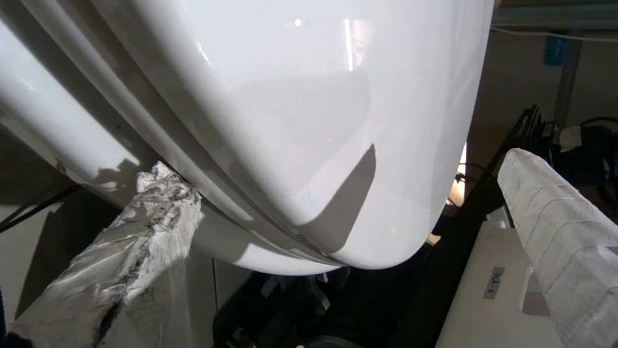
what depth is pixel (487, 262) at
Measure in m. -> Roughly 0.383 meters.
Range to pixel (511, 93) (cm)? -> Its depth is about 124.9 centimeters.
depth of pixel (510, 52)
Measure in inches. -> Looks like 46.9 inches.
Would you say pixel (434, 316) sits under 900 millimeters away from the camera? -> yes
